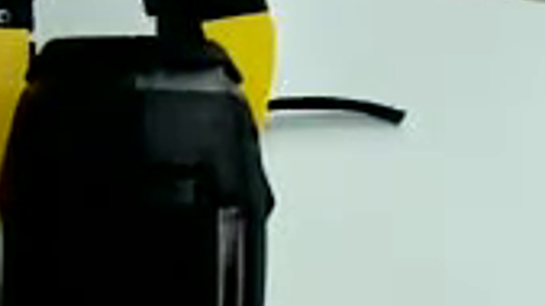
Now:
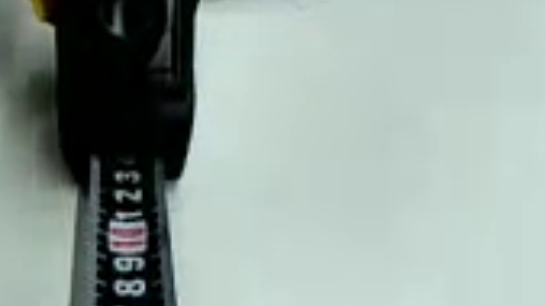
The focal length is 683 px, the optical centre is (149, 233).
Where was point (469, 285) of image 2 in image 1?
out of view
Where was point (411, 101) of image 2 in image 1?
out of view
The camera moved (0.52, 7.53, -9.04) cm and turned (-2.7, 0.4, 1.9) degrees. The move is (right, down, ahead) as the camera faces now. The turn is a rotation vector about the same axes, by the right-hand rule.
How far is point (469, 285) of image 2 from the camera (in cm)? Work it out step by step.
Match in image 1: out of view, so can't triangulate
Depth by eye ≈ 19.3 cm
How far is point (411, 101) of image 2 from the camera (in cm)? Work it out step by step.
Match in image 1: out of view, so can't triangulate
Depth by eye ≈ 28.0 cm
